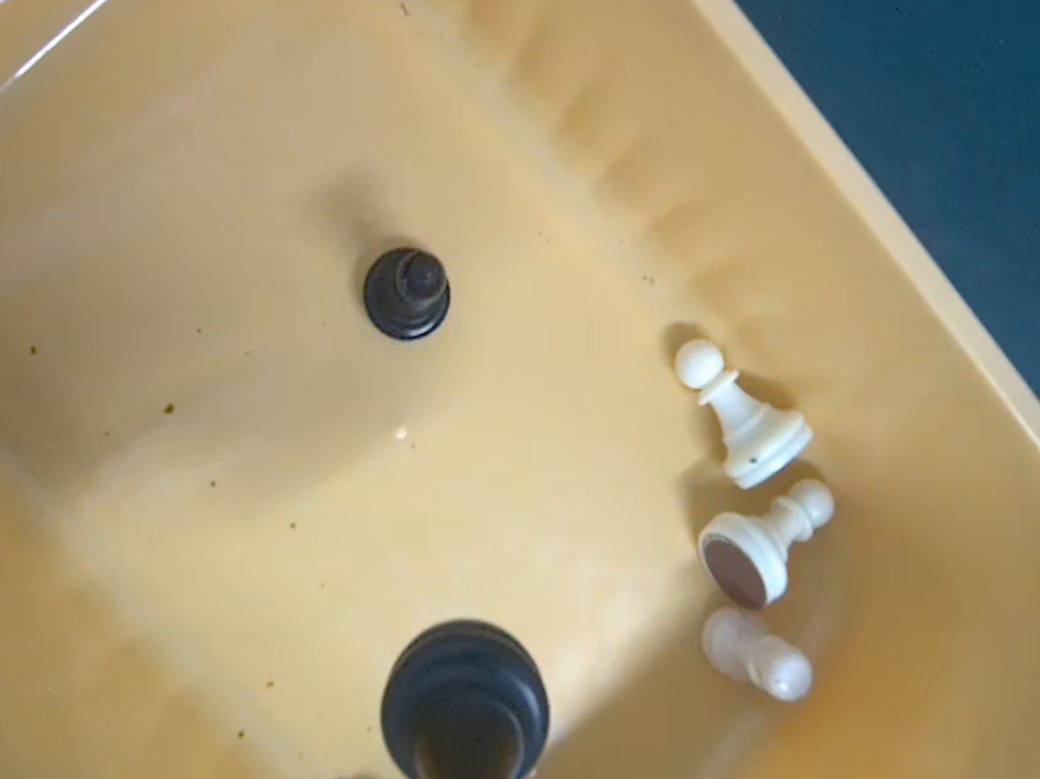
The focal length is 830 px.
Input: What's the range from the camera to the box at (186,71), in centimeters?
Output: 17.8 cm
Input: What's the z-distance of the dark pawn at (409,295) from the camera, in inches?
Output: 7.1 in
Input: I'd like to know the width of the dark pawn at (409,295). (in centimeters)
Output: 1.9 cm
